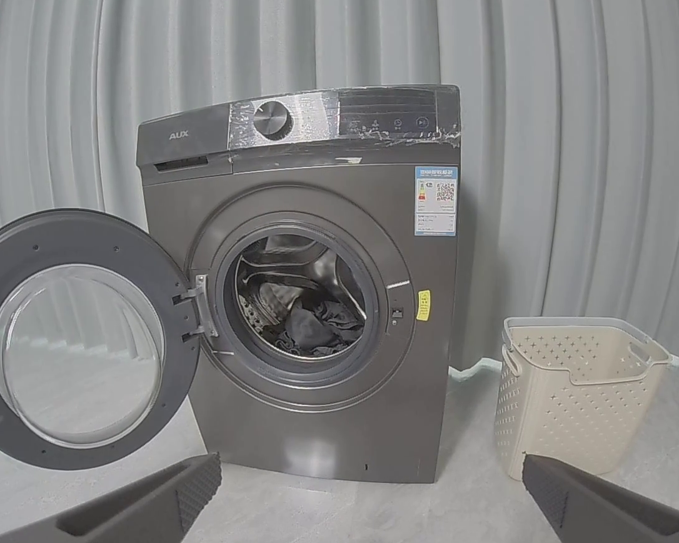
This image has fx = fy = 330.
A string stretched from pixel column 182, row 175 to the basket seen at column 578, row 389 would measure 87.9 centimeters.
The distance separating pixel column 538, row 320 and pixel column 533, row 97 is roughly 70.8 centimeters.
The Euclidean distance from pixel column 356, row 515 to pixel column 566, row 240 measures 106.7 centimeters.
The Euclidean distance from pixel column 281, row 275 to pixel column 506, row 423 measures 70.6 centimeters.
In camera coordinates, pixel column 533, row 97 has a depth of 86.9 centimeters.
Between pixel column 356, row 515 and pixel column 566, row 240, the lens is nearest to pixel column 356, row 515.
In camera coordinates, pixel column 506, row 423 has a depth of 67.9 centimeters.
